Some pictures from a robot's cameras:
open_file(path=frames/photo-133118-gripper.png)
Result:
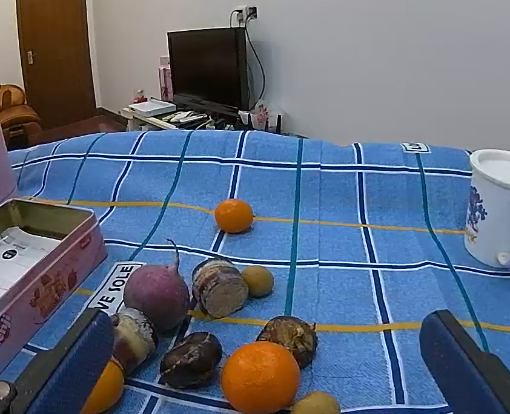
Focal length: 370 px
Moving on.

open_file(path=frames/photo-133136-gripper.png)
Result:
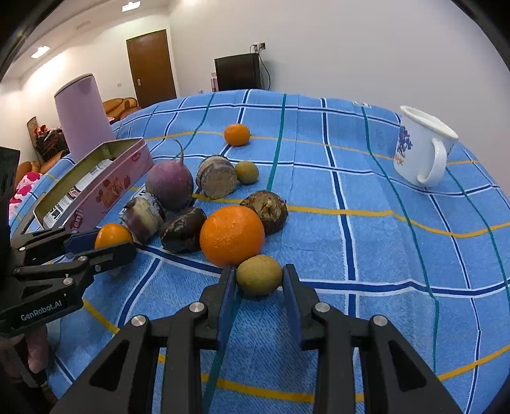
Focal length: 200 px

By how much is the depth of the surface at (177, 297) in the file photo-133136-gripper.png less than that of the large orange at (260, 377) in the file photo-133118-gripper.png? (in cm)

6.7 centimetres

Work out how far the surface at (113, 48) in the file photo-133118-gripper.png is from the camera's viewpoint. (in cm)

approx. 344.1 centimetres

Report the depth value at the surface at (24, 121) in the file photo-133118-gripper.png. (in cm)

approx. 301.1 centimetres

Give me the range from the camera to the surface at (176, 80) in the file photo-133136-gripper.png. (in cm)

approx. 316.4 centimetres

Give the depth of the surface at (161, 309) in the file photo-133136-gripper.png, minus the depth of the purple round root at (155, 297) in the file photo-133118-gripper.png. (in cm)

-13.1 centimetres

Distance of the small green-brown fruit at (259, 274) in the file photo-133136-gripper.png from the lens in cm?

approx. 11.0 centimetres

